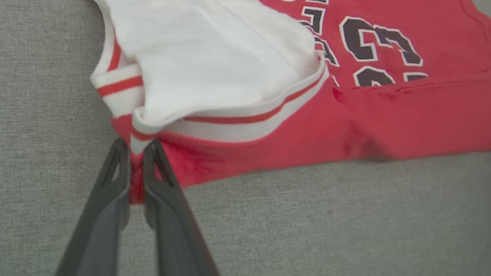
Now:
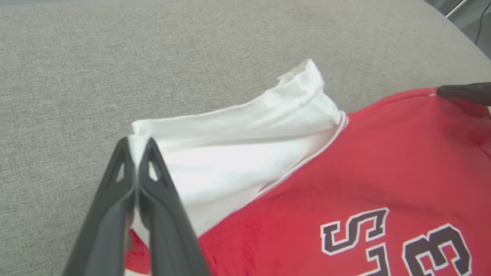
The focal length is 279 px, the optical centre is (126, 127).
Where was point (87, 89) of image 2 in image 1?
out of view
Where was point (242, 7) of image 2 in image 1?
out of view
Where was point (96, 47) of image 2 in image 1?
out of view
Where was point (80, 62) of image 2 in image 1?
out of view
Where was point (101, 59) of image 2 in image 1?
out of view
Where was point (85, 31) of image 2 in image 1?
out of view
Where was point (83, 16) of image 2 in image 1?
out of view
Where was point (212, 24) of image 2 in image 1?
out of view
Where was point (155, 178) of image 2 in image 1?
on the gripper
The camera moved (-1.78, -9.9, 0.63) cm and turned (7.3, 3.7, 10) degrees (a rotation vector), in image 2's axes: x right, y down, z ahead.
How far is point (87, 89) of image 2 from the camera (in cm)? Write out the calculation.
Match in image 1: out of view, so can't triangulate
Estimated depth ~ 24.3 cm
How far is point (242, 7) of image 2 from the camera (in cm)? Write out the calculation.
Match in image 1: out of view, so can't triangulate
Estimated depth ~ 35.6 cm
